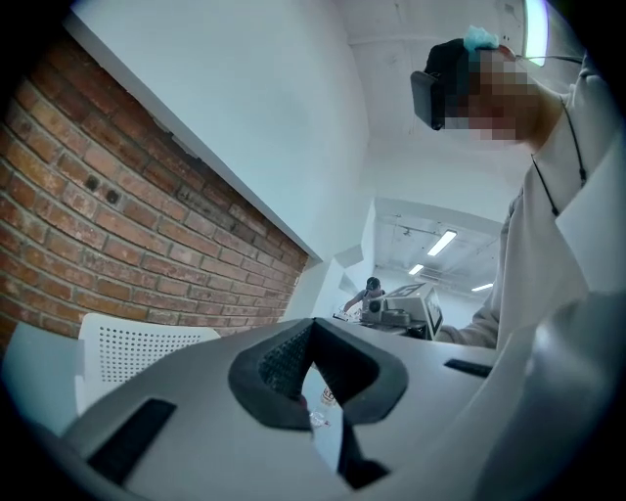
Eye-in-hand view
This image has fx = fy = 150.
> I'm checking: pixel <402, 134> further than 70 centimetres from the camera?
yes
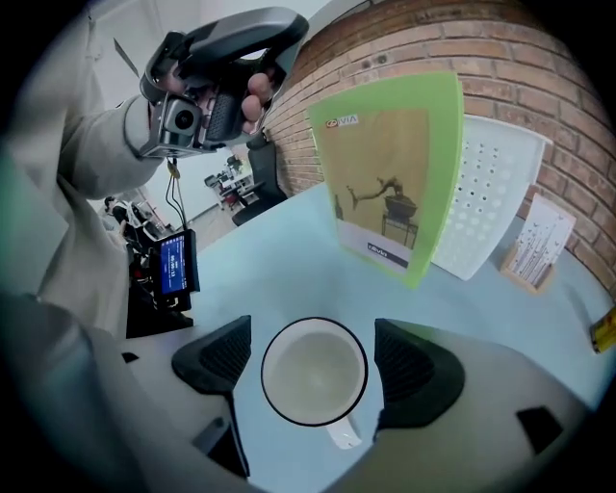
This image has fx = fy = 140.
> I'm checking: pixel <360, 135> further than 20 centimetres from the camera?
no
